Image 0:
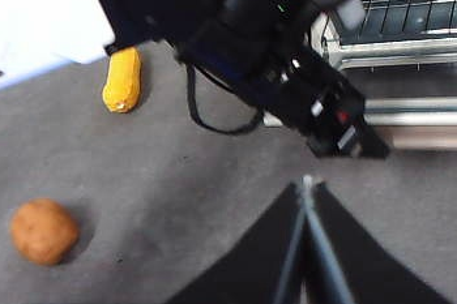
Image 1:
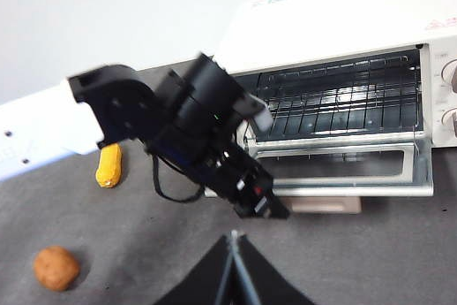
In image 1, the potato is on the left.
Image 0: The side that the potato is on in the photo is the left.
